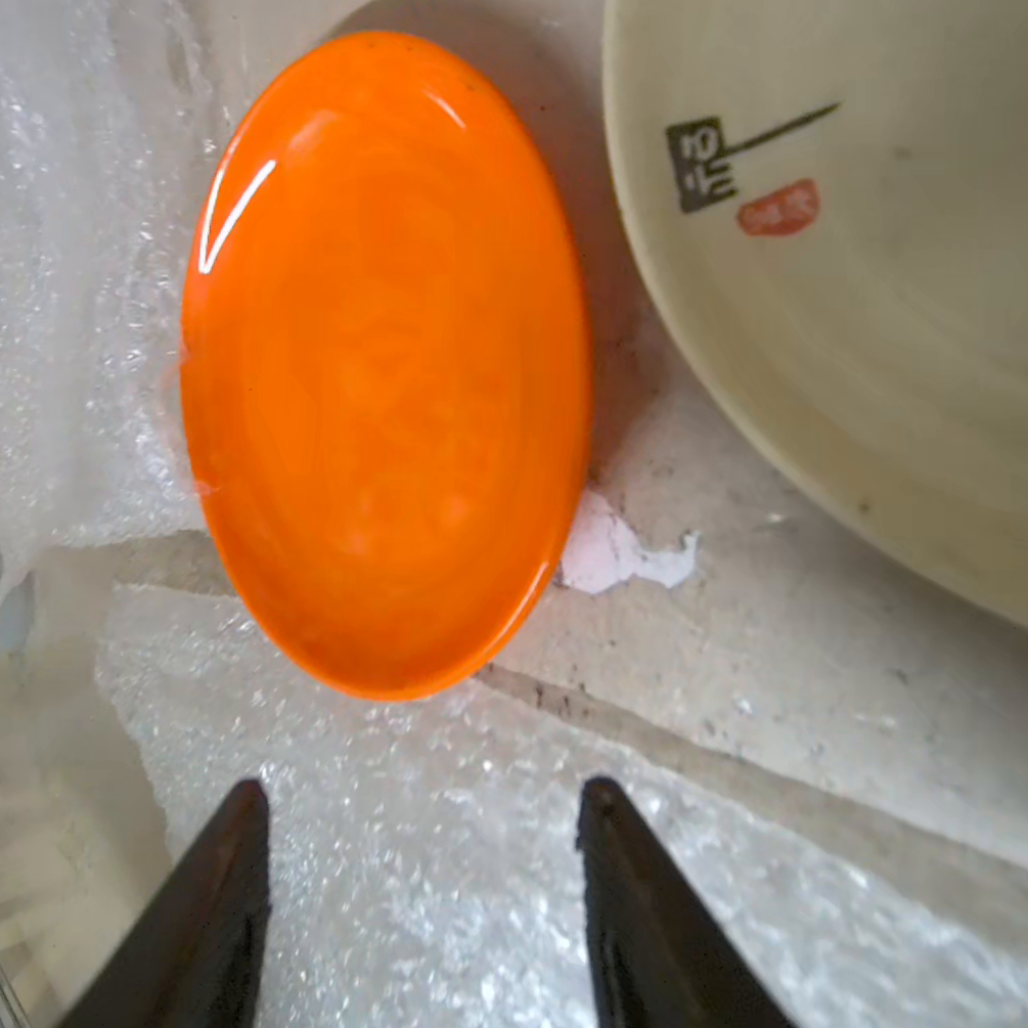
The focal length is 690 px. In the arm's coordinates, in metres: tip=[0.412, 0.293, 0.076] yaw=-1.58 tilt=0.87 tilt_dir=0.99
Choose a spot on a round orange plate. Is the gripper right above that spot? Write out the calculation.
Round orange plate: pixel (387, 368)
Where the gripper would land: (642, 687)
Gap right in the image ≈ -0.069 m
Gap up in the image ≈ 0.062 m
Image right, in the arm's axes = (cos(yaw), sin(yaw)) = (cos(-1.58), sin(-1.58)) = (-0.009, -1.000)
Image up, in the arm's axes = (-sin(yaw), cos(yaw)) = (1.000, -0.009)
Move = gap right × image right + gap up × image up = -0.069 × (-0.009, -1.000) + 0.062 × (1.000, -0.009) = (0.063, 0.068) m
Goal = tip + move = (0.412, 0.293) + (0.063, 0.068) = (0.475, 0.361) m
Distance to move = √(0.063² + 0.068²) = 0.093 m
Lined up (within 0.02 m)? 0.093 ≥ 0.02, so no
